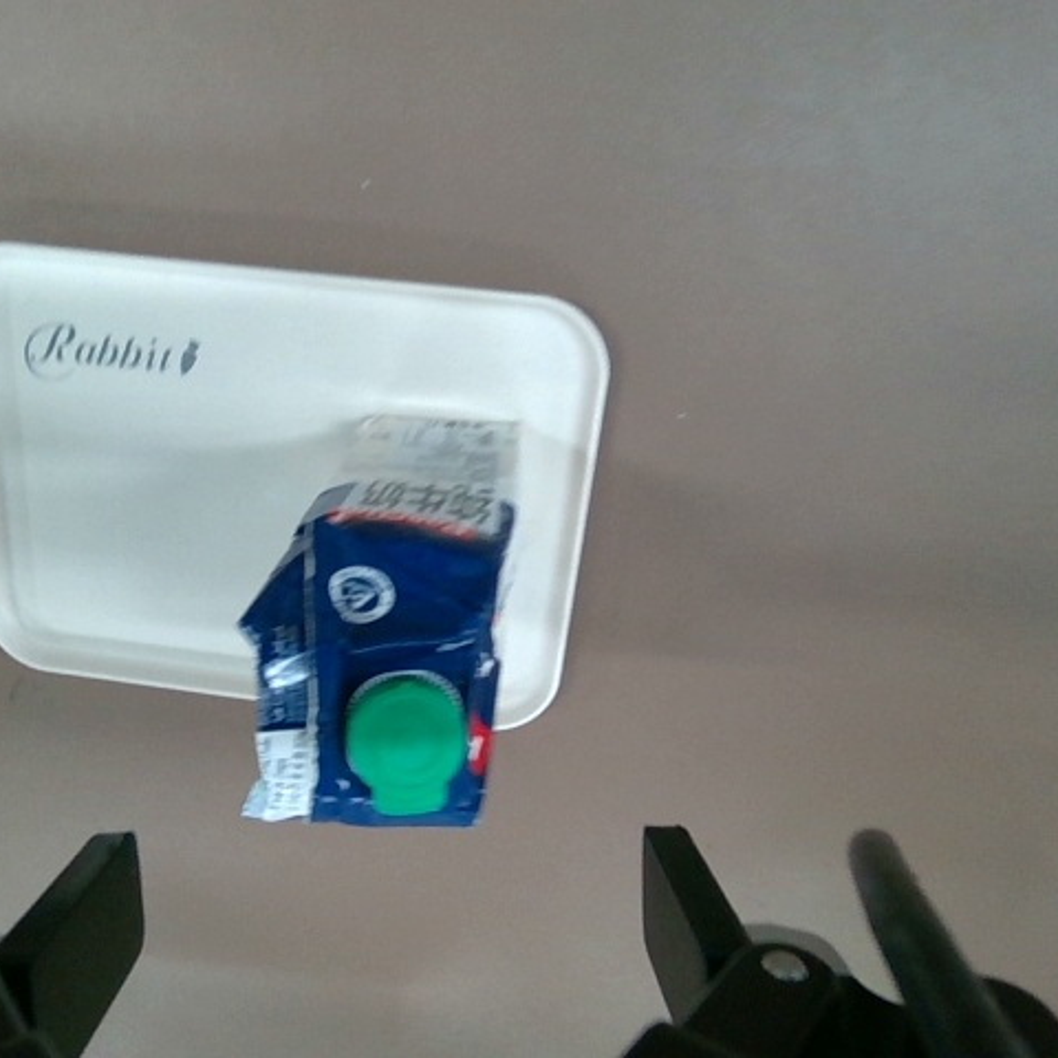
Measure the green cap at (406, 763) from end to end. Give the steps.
True span ≈ 3.8 cm
Edges: (406, 673), (406, 814)
Span in the image = 814 − 673 = 141 px
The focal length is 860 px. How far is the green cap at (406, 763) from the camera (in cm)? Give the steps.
Distance from the camera = focal length × true span ÷ span in the image = 860 × 3.8 ÷ 141 = 23.2 cm
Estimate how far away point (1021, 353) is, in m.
0.37
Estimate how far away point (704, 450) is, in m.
0.40
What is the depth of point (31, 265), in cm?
39.2
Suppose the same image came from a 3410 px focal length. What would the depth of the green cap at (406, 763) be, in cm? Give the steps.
Distance from the camera = focal length × true span ÷ span in the image = 3410 × 3.8 ÷ 141 = 91.9 cm
